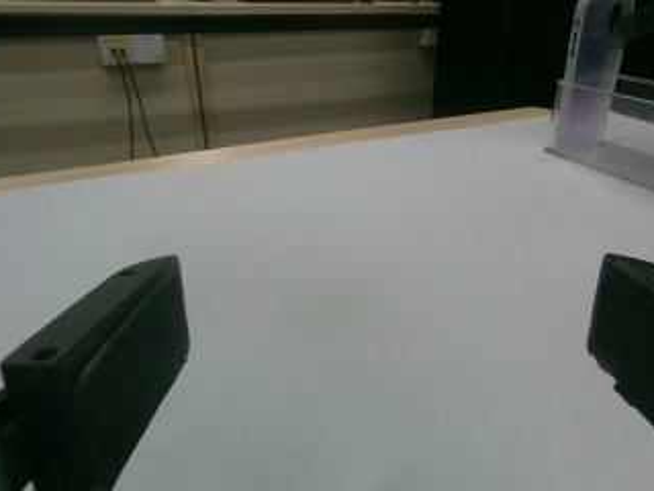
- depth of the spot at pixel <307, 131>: 65.7 inches
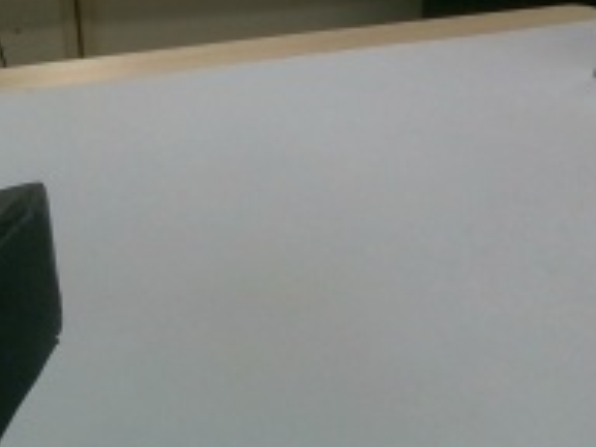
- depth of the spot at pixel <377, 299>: 9.8 inches
